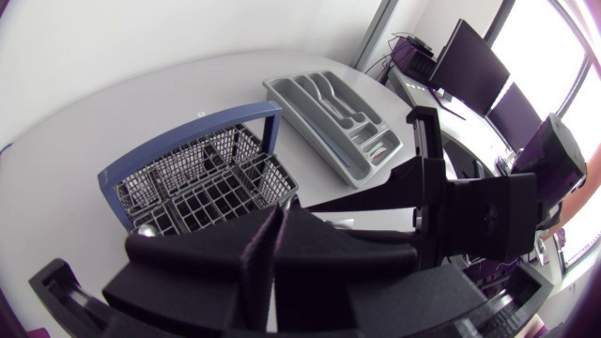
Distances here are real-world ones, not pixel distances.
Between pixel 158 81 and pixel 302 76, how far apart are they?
1.435 feet

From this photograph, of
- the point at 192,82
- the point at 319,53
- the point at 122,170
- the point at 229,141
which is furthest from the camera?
the point at 319,53

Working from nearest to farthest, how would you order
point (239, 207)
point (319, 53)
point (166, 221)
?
1. point (166, 221)
2. point (239, 207)
3. point (319, 53)

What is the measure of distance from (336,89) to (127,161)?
659 mm

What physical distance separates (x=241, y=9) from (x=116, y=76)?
46.7cm

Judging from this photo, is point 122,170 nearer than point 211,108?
Yes

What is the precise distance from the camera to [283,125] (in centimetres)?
53.0

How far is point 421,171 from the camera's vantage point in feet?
0.366

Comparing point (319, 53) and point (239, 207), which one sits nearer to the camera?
point (239, 207)

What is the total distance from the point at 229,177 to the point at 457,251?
254mm

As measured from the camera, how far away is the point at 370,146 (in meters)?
0.556

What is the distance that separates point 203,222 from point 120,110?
0.432 m

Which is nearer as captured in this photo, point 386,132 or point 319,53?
point 386,132

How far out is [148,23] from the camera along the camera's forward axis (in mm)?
416

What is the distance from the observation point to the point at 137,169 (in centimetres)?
14.4

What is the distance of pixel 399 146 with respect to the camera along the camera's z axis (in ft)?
1.880

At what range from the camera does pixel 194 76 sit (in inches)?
22.22

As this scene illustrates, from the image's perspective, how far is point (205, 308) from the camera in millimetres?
32

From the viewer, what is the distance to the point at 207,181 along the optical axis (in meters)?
0.248

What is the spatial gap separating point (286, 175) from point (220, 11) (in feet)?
1.963

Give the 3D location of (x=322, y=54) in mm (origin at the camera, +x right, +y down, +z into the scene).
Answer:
(174, -553, 1101)

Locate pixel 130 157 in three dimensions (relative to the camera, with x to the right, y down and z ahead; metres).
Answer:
(-0.133, 0.003, 0.140)

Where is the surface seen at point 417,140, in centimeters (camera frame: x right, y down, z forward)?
(9.6, -1.0, 14.2)
